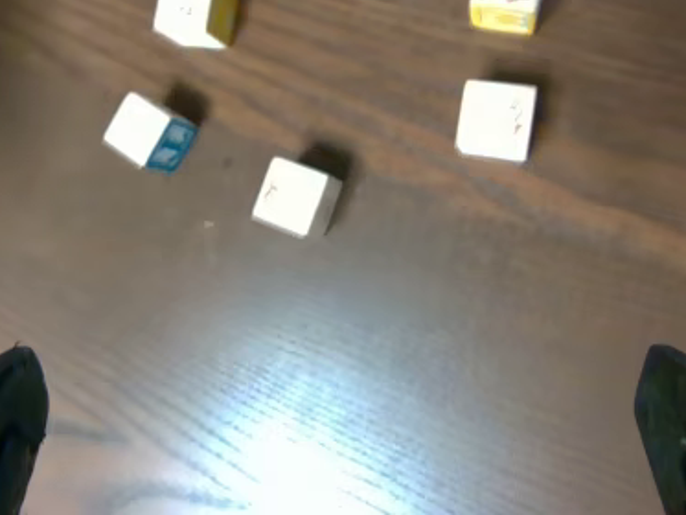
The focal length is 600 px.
From the camera's view, the space between the whitish block at pixel (x=497, y=107) and the blue-printed cube at pixel (x=149, y=135) lies on which side of the blue-printed cube at pixel (x=149, y=135), right or left?
Answer: Right.
If the photo were cut vertically halfway between the whitish block at pixel (x=497, y=107) and the blue-printed cube at pixel (x=149, y=135), would the blue-printed cube at pixel (x=149, y=135) be on the left or right piece?
Answer: Left.
